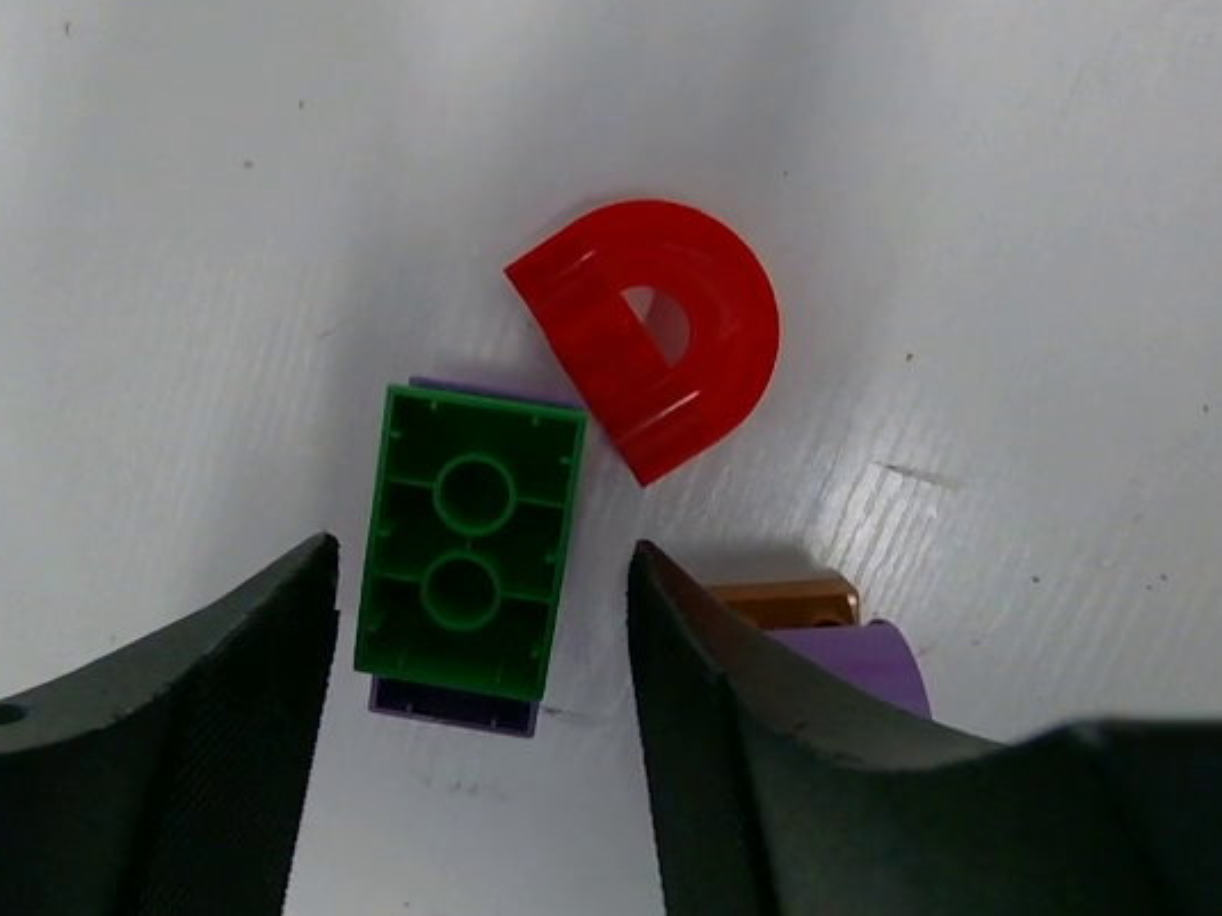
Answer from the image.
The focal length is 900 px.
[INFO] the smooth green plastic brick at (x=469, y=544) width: 3.2 centimetres
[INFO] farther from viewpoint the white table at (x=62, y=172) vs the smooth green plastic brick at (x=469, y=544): the white table
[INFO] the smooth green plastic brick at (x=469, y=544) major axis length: 4.7 centimetres
